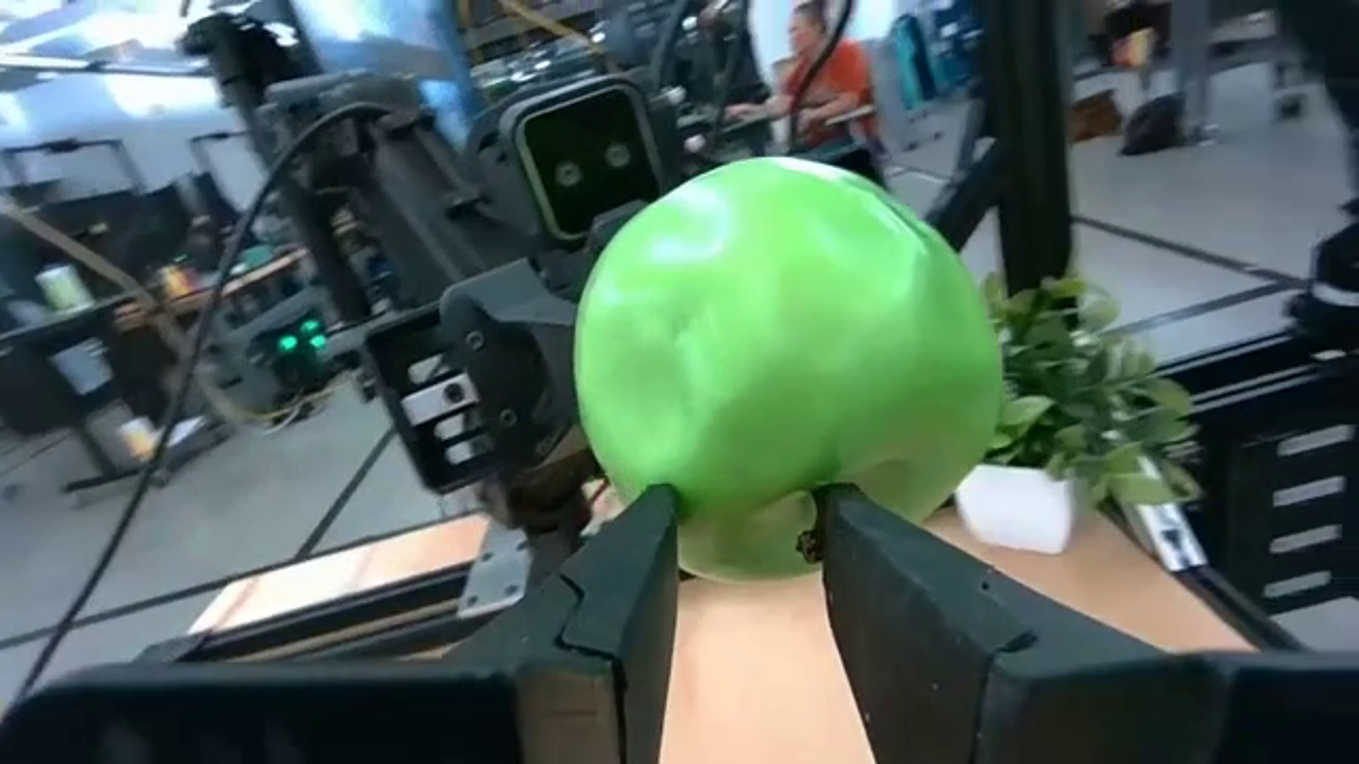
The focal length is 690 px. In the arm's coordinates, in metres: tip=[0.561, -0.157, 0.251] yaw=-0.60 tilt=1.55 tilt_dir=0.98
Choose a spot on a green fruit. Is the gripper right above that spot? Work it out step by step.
Green fruit: at (790, 349)
Spot straight below the gripper: (748, 510)
Gap right in the image: about 0.012 m
Gap up in the image: about -0.003 m
Image right, in the arm's axes = (cos(yaw), sin(yaw)) = (cos(-0.60), sin(-0.60)) = (0.825, -0.565)
Image up, in the arm's axes = (-sin(yaw), cos(yaw)) = (0.565, 0.825)
Move = gap right * image right + gap up * image up = 0.012 * (0.825, -0.565) + (-0.003) * (0.565, 0.825) = (0.008, -0.009) m
New position = tip + move = (0.561, -0.157) + (0.008, -0.009) = (0.569, -0.166) m
Length of the move = sqrt(0.008^2 + (-0.009)^2) = 0.012 m
Lined up (within 0.02 m)? 0.012 < 0.02, so yes
